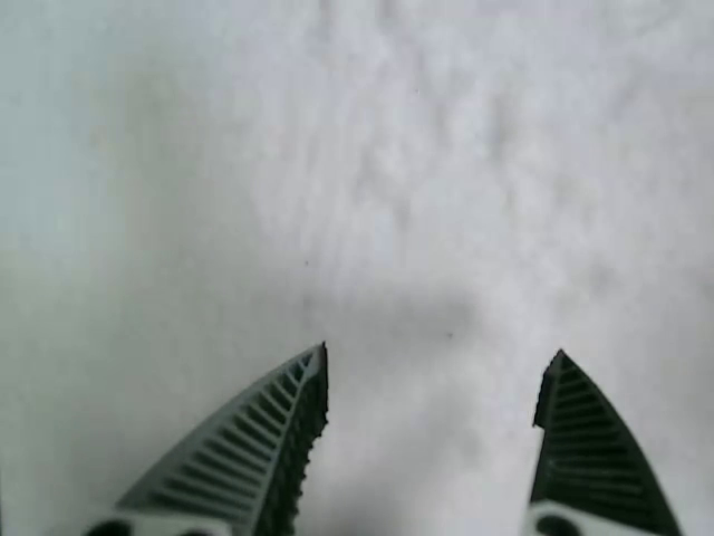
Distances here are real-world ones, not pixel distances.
[request] how far between the spot at pixel x=144, y=251 and the spot at pixel x=44, y=17
No need to be exact.
[reply] 0.08 meters
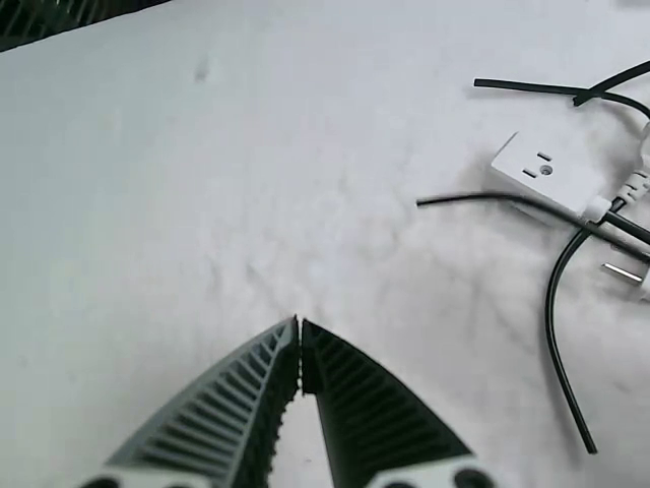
[request] how far between the spot at pixel x=183, y=221 and the spot at pixel x=489, y=252
No need to be exact.
[reply] 0.16 meters
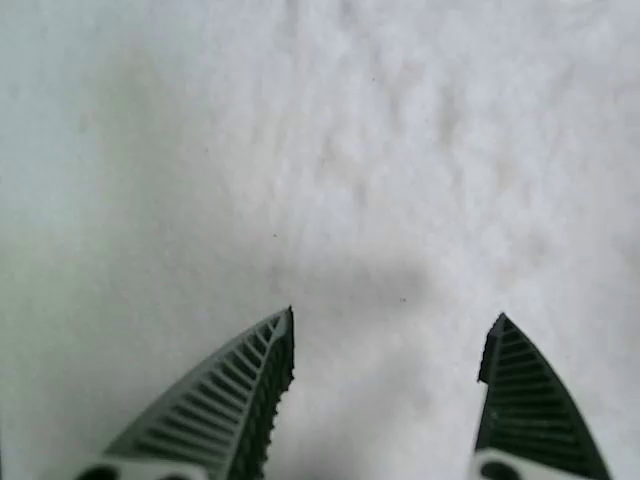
[request] how far between the spot at pixel x=276, y=64 and the spot at pixel x=335, y=336
No need to be exact.
[reply] 0.09 meters
